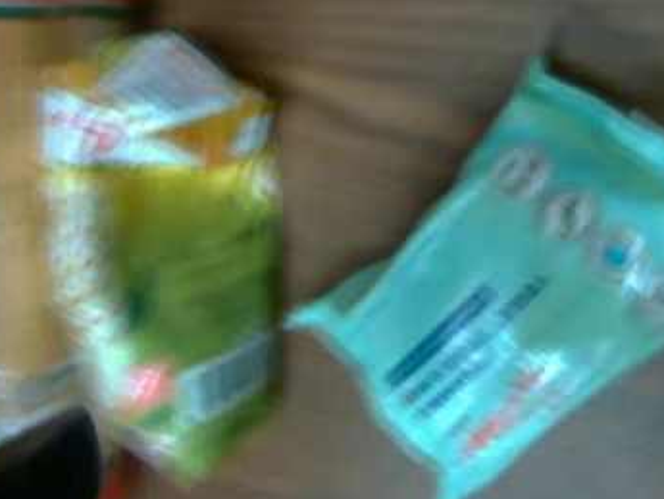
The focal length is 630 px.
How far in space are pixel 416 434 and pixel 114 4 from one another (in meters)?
0.157

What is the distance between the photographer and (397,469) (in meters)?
0.229

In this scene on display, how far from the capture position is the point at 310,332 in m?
0.226

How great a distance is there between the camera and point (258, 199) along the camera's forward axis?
0.206 meters

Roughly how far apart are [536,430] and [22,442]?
0.127 meters

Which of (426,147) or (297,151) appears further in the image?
(297,151)

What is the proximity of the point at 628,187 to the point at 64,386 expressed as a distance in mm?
198

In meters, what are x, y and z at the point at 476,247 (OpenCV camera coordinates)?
(0.036, 0.000, 0.152)

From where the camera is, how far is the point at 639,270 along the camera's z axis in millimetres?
139

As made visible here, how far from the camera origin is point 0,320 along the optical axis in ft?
0.694

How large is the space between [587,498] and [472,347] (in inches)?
3.07

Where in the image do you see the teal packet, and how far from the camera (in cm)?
(562, 288), 14.7 cm

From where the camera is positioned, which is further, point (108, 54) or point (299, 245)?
point (299, 245)

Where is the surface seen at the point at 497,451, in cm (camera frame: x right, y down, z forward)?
(4.8, 5.8, 17.7)

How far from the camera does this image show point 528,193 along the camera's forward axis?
5.60 inches

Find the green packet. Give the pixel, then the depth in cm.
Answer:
(166, 274), 19.3 cm

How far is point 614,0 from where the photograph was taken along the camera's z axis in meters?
0.145

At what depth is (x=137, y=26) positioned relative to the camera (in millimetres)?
207

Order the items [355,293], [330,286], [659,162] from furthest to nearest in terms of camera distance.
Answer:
1. [330,286]
2. [355,293]
3. [659,162]
